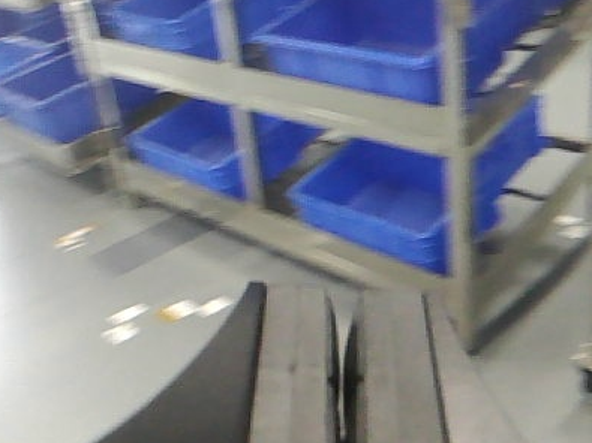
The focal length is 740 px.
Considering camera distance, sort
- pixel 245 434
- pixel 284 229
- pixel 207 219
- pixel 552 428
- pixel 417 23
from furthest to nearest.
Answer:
pixel 207 219 > pixel 284 229 > pixel 417 23 > pixel 552 428 > pixel 245 434

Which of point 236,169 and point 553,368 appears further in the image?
point 236,169

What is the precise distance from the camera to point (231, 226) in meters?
2.12

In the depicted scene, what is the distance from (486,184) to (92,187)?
1.49 metres

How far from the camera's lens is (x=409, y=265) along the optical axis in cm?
170.2

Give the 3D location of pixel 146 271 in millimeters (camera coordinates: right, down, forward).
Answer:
(-417, 138, 2088)

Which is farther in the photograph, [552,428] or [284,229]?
[284,229]

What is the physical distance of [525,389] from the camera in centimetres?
151.4

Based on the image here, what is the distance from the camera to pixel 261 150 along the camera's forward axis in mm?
1989

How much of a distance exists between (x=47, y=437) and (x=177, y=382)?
1.58 m

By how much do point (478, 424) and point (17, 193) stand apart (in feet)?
9.06

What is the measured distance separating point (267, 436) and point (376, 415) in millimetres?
14

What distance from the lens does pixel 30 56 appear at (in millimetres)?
2852

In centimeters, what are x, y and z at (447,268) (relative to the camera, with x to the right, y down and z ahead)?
(34.1, 10.7, 167.2)

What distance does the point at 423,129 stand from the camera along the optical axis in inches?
59.01

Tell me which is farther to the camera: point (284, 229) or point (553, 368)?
point (284, 229)

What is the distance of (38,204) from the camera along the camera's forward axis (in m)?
2.56

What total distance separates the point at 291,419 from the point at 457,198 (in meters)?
1.45

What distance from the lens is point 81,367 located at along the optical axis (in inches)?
68.25

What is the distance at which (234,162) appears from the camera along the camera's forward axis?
204.0 cm

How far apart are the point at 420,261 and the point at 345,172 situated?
16.03 inches

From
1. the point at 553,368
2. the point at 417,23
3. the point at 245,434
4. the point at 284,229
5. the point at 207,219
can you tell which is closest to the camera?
the point at 245,434

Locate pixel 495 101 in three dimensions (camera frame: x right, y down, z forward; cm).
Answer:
(42.1, -25.5, 154.2)
